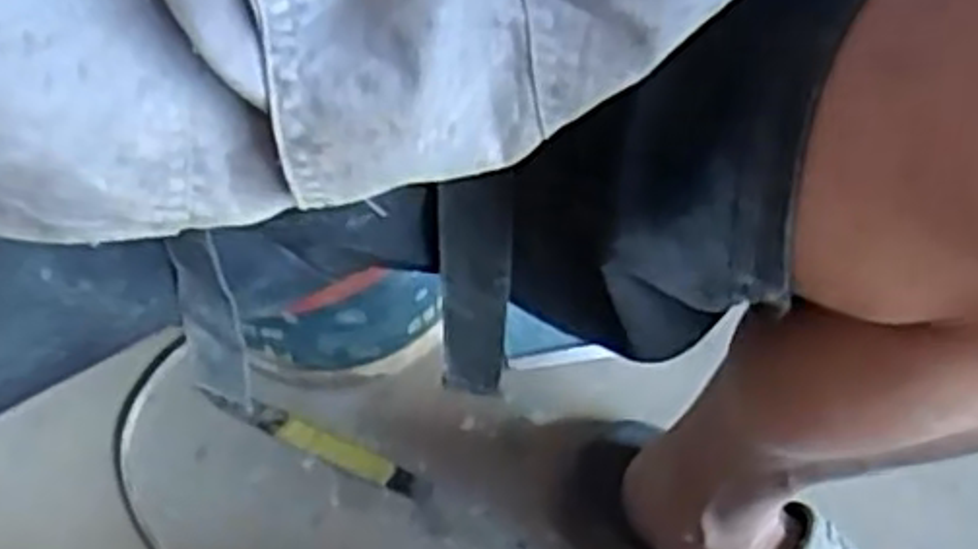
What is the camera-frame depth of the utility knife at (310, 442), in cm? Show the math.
Edges: (201, 387), (418, 491)
True size parallel to the image plane ≈ 15.8 cm
Apparent size = sqrt((418 - 201)^2 + (491 - 387)^2) = 241 px
Focal length ≈ 1140 px
Depth = focal length * true size / apparent size = 1140 * 15.8 / 241 = 74.7 cm
